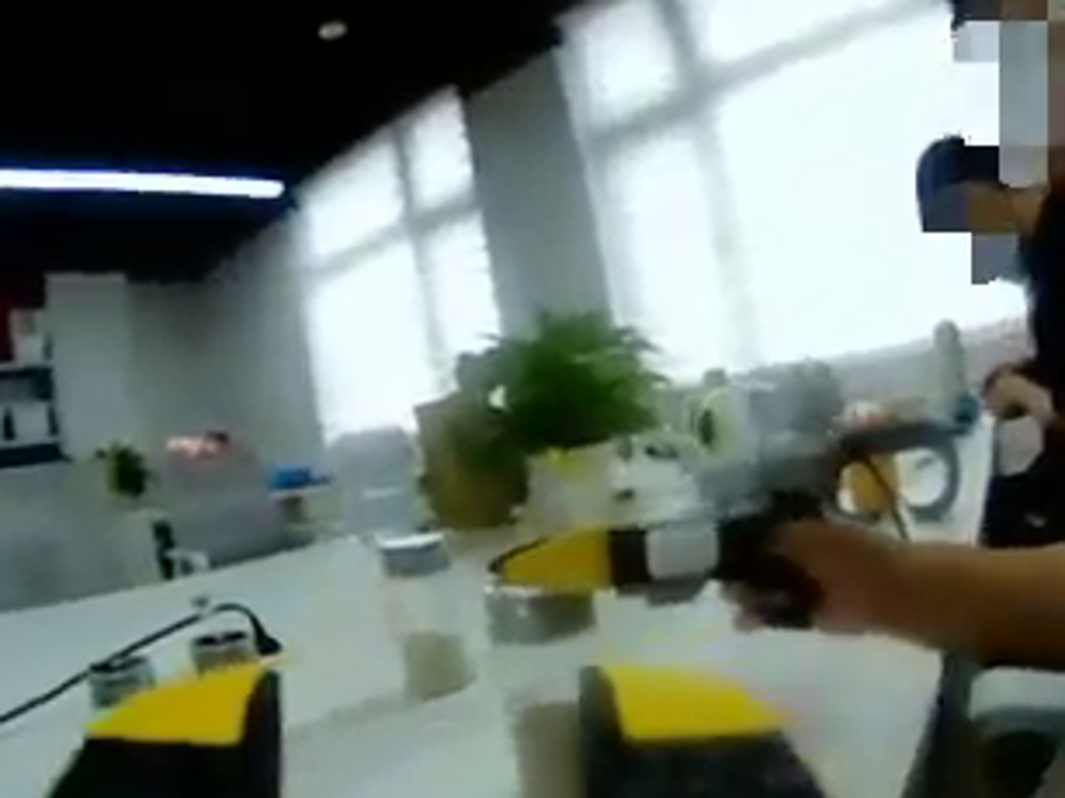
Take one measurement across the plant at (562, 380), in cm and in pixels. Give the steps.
Physical span ≈ 29.0 cm
Edge pixels: (480, 396), (647, 364)
Apparent span = sqrt((647 - 480)^2 + (396 - 364)^2) = 170 px
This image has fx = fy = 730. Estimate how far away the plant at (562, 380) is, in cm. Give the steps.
Distance from the camera = focal length * physical span / apparent span = 730 * 29.0 / 170 = 124.5 cm
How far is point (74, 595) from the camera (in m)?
1.391
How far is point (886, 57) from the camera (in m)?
2.038
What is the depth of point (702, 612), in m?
0.584
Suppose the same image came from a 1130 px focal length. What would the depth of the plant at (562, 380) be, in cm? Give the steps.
Distance from the camera = focal length * physical span / apparent span = 1130 * 29.0 / 170 = 192.8 cm
